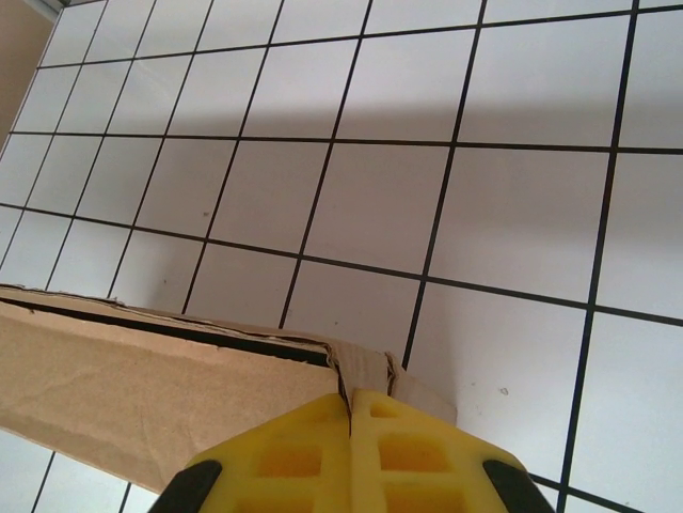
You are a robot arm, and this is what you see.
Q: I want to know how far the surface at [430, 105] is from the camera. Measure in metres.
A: about 0.319 metres
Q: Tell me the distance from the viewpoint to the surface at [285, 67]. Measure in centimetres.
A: about 39.1 centimetres
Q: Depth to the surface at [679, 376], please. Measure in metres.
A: about 0.218 metres
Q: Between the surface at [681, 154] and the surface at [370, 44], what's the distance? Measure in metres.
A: about 0.241 metres
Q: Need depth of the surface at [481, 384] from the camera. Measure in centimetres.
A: about 25.5 centimetres
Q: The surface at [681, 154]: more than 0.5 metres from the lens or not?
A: nope
